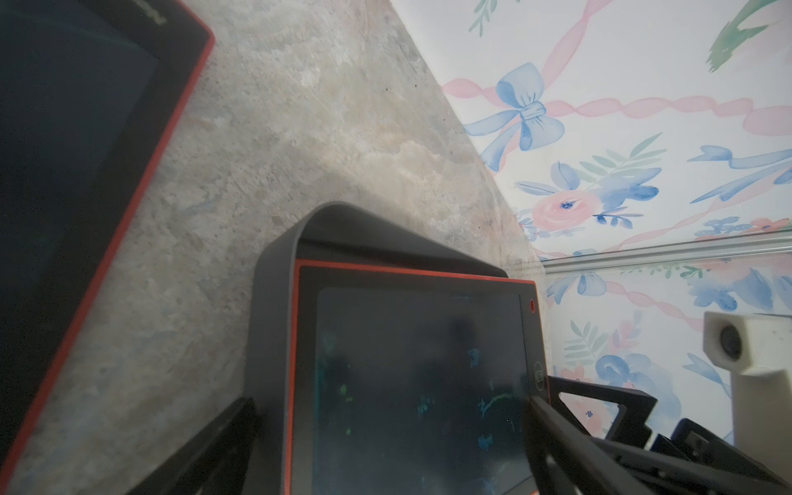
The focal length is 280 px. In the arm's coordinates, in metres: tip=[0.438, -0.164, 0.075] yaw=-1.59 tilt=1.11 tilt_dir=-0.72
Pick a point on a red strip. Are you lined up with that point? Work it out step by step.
Red strip: at (81, 313)
Where the gripper would land if lowered straight down: (303, 392)
Gap right in the picture: about -0.075 m
Gap up in the picture: about 0.029 m
Picture right, in the arm's axes = (cos(yaw), sin(yaw)) = (cos(-1.59), sin(-1.59)) = (-0.019, -1.000)
Picture up, in the arm's axes = (-sin(yaw), cos(yaw)) = (1.000, -0.019)
Move = gap right * picture right + gap up * picture up = -0.075 * (-0.019, -1.000) + 0.029 * (1.000, -0.019) = (0.030, 0.074) m
Target = tip + move = (0.438, -0.164) + (0.030, 0.074) = (0.468, -0.090) m
Length of the move = sqrt(0.030^2 + 0.074^2) = 0.080 m
Lined up (within 0.02 m)? 0.080 >= 0.02, so no
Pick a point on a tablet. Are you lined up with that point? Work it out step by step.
Tablet: at (100, 67)
Where the gripper would land if lowered straight down: (303, 392)
Gap right in the picture: about -0.085 m
Gap up in the picture: about 0.102 m
Picture right, in the arm's axes = (cos(yaw), sin(yaw)) = (cos(-1.59), sin(-1.59)) = (-0.019, -1.000)
Picture up, in the arm's axes = (-sin(yaw), cos(yaw)) = (1.000, -0.019)
Move = gap right * picture right + gap up * picture up = -0.085 * (-0.019, -1.000) + 0.102 * (1.000, -0.019) = (0.104, 0.083) m
Target = tip + move = (0.438, -0.164) + (0.104, 0.083) = (0.542, -0.081) m
Length of the move = sqrt(0.104^2 + 0.083^2) = 0.133 m
Lined up (within 0.02 m)? 0.133 >= 0.02, so no
